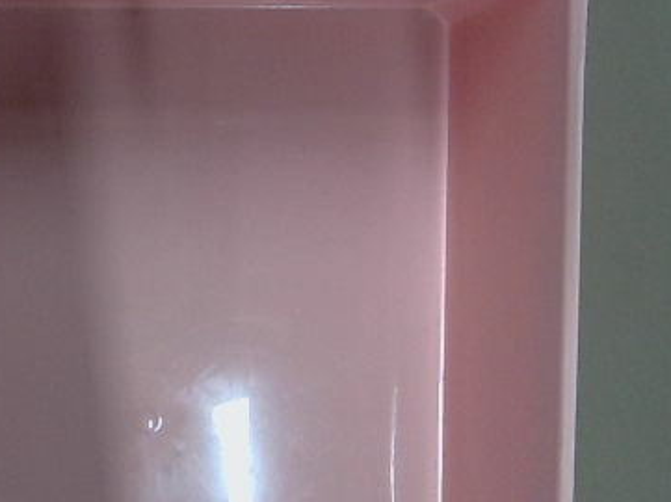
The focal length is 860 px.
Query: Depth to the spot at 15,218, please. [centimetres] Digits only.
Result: 30.4
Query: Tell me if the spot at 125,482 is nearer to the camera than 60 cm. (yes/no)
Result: Yes.
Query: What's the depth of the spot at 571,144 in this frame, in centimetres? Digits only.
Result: 21.8
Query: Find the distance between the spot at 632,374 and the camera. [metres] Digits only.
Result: 0.339
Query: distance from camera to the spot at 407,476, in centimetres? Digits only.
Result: 33.4
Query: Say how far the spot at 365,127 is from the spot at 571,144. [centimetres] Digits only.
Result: 10.5
